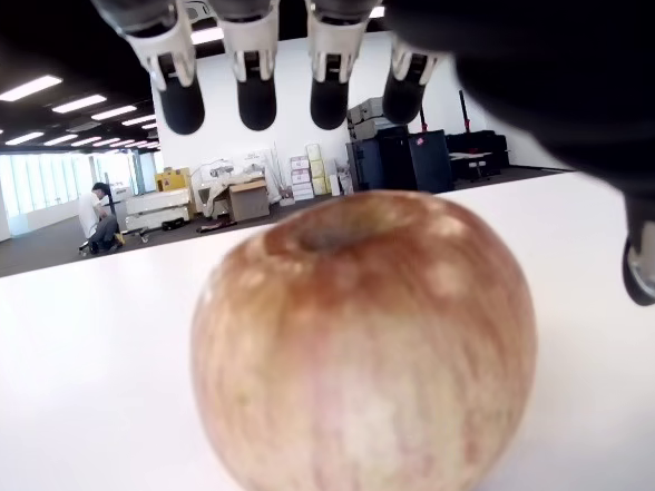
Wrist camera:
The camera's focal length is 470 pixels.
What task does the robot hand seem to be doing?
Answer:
Reaching to grasp a fruit
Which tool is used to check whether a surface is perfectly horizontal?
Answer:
A spirit level
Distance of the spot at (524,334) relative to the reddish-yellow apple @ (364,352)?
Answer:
The distance is about 3.2 cm.
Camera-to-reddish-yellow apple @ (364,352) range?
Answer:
About 6.8 cm from the camera.
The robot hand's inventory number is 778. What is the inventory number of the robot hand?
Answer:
778
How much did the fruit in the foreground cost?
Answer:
Can't tell from the photo
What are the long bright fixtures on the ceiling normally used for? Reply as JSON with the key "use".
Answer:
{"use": "lighting the room"}
